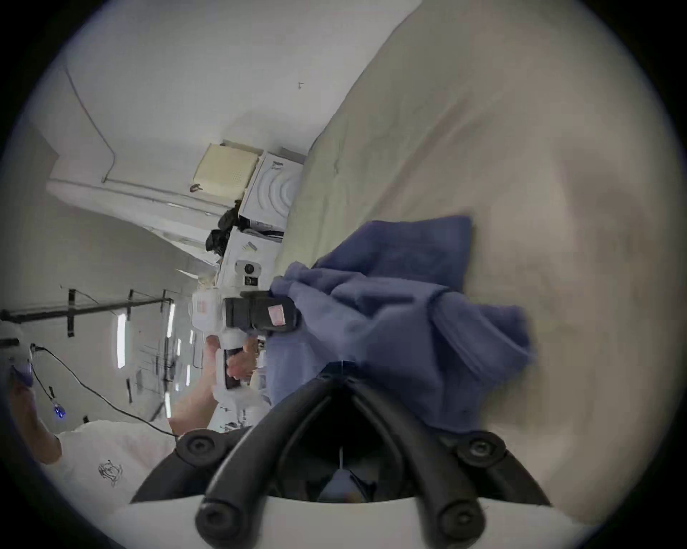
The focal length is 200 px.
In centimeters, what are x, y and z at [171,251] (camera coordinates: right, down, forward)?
(-298.9, -41.2, 269.3)

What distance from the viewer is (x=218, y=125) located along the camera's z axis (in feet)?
3.60

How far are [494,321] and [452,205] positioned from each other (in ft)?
0.27

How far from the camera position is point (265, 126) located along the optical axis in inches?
45.21

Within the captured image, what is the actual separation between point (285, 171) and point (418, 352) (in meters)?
1.56

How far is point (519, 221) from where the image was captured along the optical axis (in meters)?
0.08

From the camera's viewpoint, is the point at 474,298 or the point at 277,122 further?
the point at 277,122

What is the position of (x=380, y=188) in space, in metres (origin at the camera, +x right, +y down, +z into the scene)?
(0.041, -0.098, 0.215)

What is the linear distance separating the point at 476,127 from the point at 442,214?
0.250 ft

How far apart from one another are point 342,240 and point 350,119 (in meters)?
0.41

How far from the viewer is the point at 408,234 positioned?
14.5cm

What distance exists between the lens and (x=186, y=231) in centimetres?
196.2

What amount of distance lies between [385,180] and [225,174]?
1.58 meters

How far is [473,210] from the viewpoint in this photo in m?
0.10

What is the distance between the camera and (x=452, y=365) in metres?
0.09

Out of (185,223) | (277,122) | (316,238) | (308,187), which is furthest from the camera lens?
(185,223)

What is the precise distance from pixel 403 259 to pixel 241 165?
66.21 inches

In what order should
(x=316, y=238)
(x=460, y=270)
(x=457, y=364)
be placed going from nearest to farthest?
1. (x=457, y=364)
2. (x=460, y=270)
3. (x=316, y=238)

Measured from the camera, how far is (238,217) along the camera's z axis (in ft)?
4.03

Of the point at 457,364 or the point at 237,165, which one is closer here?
the point at 457,364

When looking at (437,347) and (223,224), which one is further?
(223,224)

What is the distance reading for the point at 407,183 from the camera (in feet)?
0.56

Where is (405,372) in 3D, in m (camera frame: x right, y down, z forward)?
(0.030, 0.048, 0.089)
